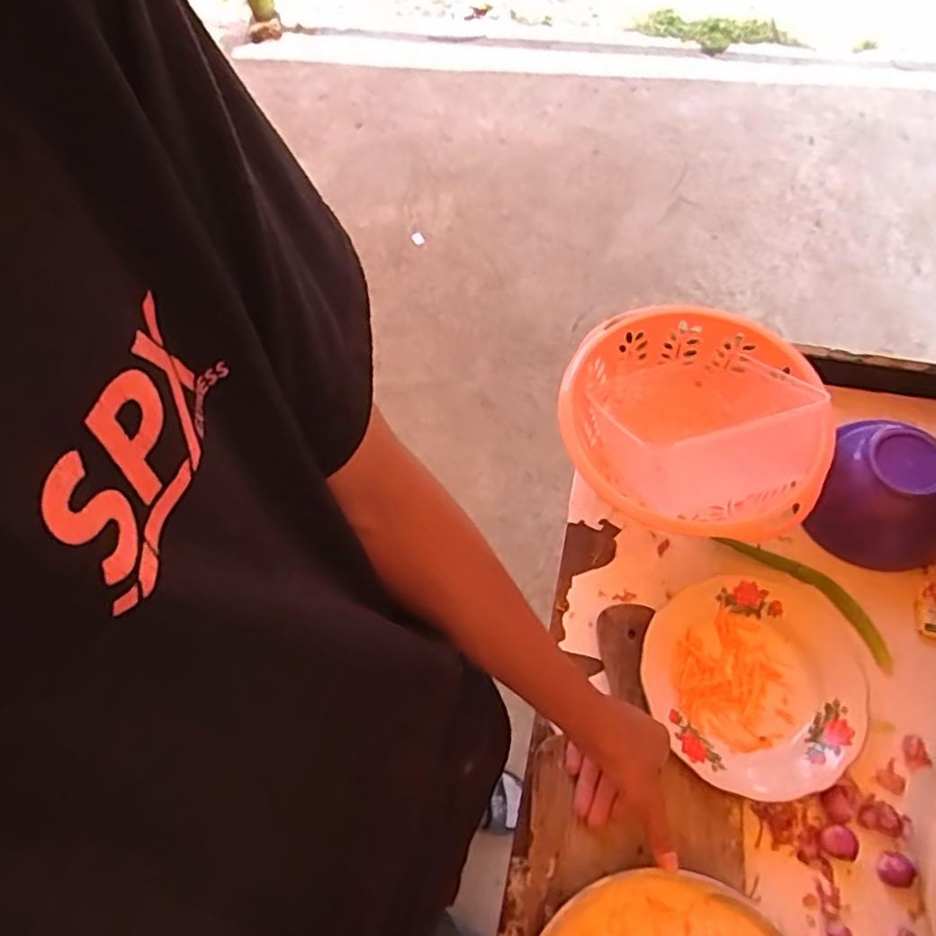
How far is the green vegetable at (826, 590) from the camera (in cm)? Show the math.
Edge pixels: (717, 538), (889, 672)
Real span ~ 20.7 cm
Apparent span = sqrt((889 - 717)**2 + (672 - 538)**2) = 218 px
Focal length ~ 660 px
Distance = focal length * real span / apparent span = 660 * 20.7 / 218 = 62.7 cm
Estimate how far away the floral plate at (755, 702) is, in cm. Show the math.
Edge pixels: (641, 684), (868, 684)
Real span ~ 20.1 cm
Apparent span = 868 - 641 = 227 px
Distance = focal length * real span / apparent span = 660 * 20.1 / 227 = 58.4 cm
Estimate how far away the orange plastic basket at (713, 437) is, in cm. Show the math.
Edge pixels: (557, 420), (836, 420)
Real span ~ 28.3 cm
Apparent span = 836 - 557 = 279 px
Distance = focal length * real span / apparent span = 660 * 28.3 / 279 = 66.9 cm
